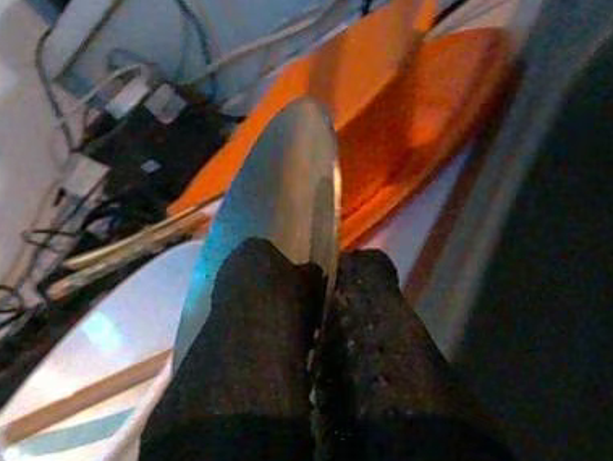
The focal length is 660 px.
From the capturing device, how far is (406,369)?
0.228ft

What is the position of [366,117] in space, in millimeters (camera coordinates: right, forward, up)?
(27, 299, 52)

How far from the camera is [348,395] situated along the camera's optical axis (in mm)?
70

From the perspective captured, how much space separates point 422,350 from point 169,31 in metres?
0.671

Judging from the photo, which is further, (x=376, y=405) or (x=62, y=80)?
(x=62, y=80)

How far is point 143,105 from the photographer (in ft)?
2.232

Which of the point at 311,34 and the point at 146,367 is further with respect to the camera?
the point at 311,34

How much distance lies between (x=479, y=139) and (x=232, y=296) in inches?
10.55

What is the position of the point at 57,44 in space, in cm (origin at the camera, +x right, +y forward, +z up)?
(-31.1, 78.1, 23.2)

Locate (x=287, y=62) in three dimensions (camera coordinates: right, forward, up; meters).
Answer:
(-0.020, 0.614, 0.160)

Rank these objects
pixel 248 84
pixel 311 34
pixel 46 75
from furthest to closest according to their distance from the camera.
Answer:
pixel 46 75
pixel 248 84
pixel 311 34

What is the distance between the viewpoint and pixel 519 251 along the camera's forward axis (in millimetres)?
269

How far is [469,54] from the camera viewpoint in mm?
346

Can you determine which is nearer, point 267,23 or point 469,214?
point 469,214

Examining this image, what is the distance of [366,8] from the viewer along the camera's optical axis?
465mm

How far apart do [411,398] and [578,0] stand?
35.0 centimetres

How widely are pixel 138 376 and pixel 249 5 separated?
1.329 ft

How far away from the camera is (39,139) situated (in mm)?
829

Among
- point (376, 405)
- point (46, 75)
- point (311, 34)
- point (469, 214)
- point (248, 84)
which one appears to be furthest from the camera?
point (46, 75)

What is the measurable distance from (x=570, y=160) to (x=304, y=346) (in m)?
0.255

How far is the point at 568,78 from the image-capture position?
0.315 meters

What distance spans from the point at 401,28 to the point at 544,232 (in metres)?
0.151

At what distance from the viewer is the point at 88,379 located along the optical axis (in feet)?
1.046
